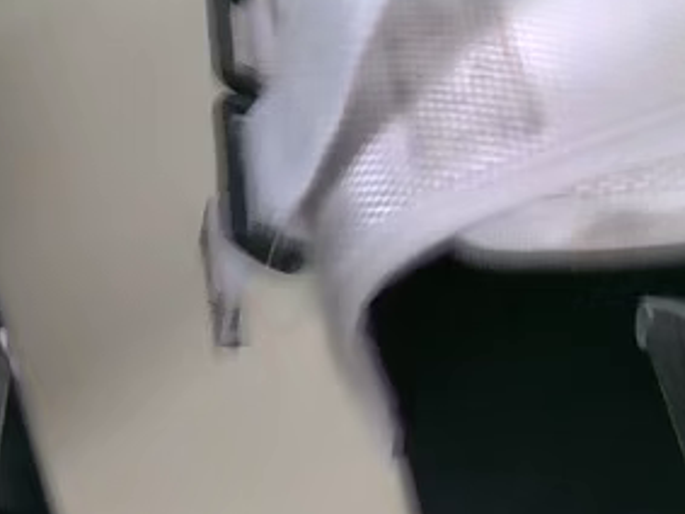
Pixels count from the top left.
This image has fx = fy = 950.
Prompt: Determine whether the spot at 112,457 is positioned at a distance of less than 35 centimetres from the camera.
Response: Yes

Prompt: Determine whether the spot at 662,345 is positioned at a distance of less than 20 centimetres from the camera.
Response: Yes

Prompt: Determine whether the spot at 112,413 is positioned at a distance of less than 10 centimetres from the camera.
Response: No

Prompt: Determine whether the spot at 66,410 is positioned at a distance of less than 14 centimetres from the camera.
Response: No

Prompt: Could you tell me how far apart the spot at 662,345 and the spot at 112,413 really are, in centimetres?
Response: It comes to 20 centimetres.

